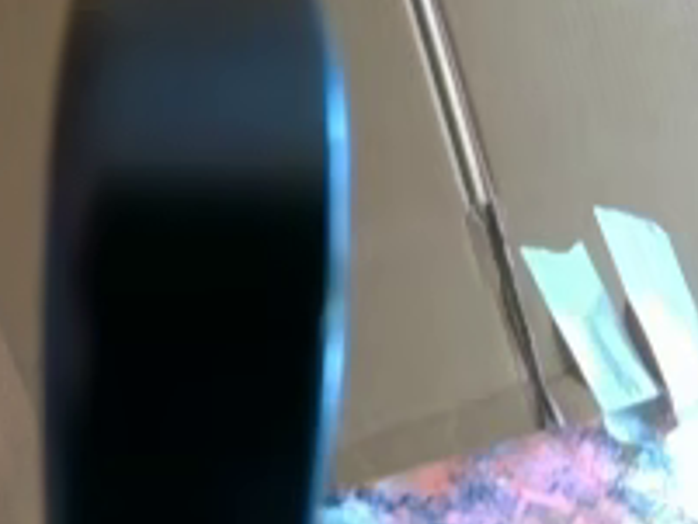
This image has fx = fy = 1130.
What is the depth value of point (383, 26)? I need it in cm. Relative to the camera, point (383, 26) sits at a depth of 98.4 cm.
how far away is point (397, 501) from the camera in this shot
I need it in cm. The depth of point (397, 501) is 110.3 cm.
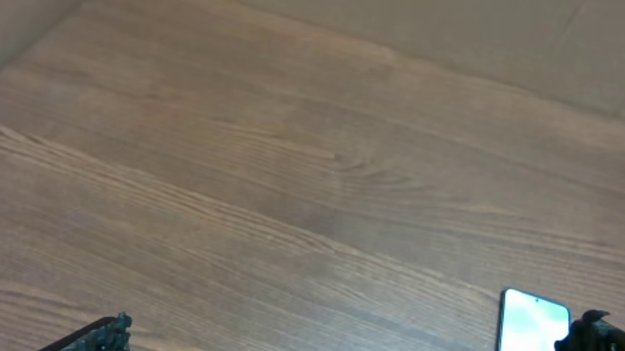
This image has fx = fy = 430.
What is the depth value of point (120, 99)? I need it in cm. Relative to the camera, point (120, 99) sits at a depth of 59.3 cm.
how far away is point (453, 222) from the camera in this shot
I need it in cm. The depth of point (453, 222) is 52.0 cm.
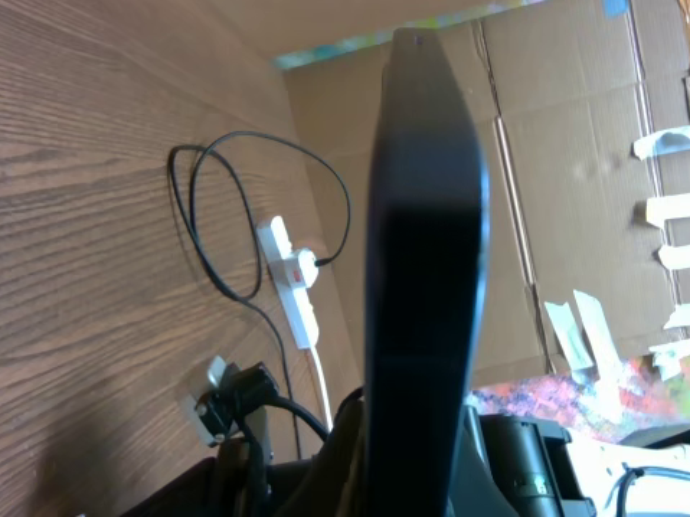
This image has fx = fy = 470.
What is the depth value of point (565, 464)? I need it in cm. Relative to the camera, point (565, 464) sits at a depth of 28.8 cm.
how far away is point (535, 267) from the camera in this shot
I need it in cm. The depth of point (535, 267) is 103.8 cm.
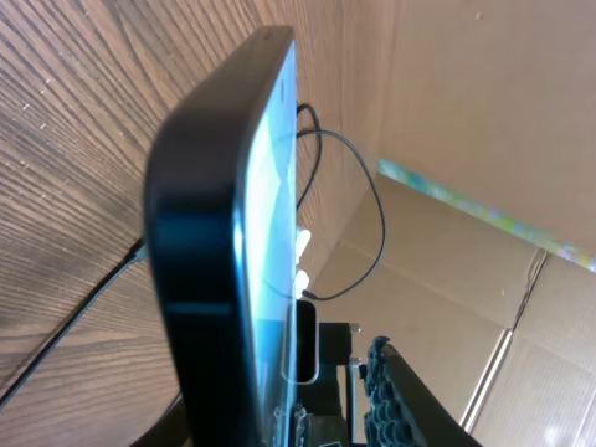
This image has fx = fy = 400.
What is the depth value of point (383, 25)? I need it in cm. Relative to the camera, point (383, 25) sits at a depth of 56.0 cm.
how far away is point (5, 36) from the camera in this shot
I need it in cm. The depth of point (5, 36) is 16.0 cm.
